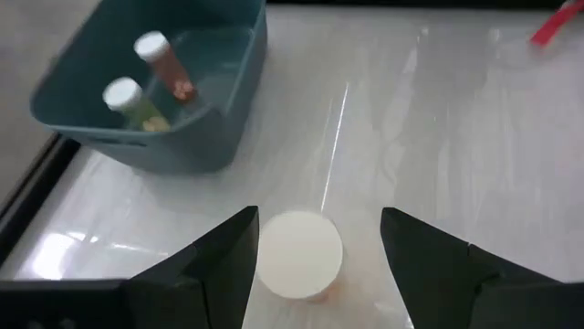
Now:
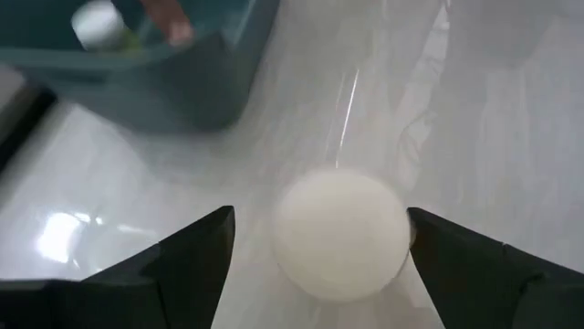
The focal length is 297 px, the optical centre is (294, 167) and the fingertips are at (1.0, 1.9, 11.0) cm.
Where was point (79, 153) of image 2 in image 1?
[101, 189]
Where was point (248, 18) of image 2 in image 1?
[237, 89]
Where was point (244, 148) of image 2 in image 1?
[236, 184]
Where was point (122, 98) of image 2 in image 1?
[143, 152]
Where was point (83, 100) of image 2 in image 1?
[109, 152]
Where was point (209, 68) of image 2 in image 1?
[209, 131]
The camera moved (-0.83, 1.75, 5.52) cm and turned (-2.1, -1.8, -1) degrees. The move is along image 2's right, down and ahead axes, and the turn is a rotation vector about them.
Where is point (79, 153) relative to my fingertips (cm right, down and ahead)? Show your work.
Match in image 1: (101, 189)
Lens distortion: small
With the camera's turn undone = (101, 189) rotated by (2.1, 1.8, 1) degrees = (114, 175)
Shift in x = 114 - 79 = 35 px
Pixels from centre = 114 - 294 = -180 px
Depth = (focal length * move right - pixels from centre * move ahead) / shift = (297 * (-0.83) - (-180) * 5.52) / 35 = (-246.51 - (-993.6)) / 35 = 747.09 / 35 = 21.3 cm
Right of the camera ≈ -15.6 cm
Down from the camera ≈ -1.0 cm
From the fingertips = (right, down, depth) - fingertips = (-15.6, -1.0, 21.3) - (1.0, 1.9, 11.0) = (-16.6, -2.9, 10.3) cm
If I closed now, would that point be between the fingertips? no
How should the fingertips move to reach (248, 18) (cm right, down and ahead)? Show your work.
Match in image 1: (237, 89)
Lens distortion: small
With the camera's turn undone = (237, 89) rotated by (2.1, 1.8, 1) degrees = (248, 77)
Shift in y = 77 - 18 = 59 px
Pixels from centre = 77 - 167 = -90 px
Depth = (focal length * move down - pixels from centre * move ahead) / shift = (297 * 1.75 - (-90) * 5.52) / 59 = (519.75 - (-496.8)) / 59 = 1016.55 / 59 = 17.2 cm
Right of the camera = (x - centre x) * depth / focal length = (248 - 294) * 17.2 / 297 = -2.7 cm
Down from the camera = (y - centre y) * depth / focal length = (18 - 167) * 17.2 / 297 = -8.6 cm
From the fingertips = (right, down, depth) - fingertips = (-2.7, -8.6, 17.2) - (1.0, 1.9, 11.0) = (-3.7, -10.5, 6.2) cm
If I closed now, would that point be between the fingertips? no
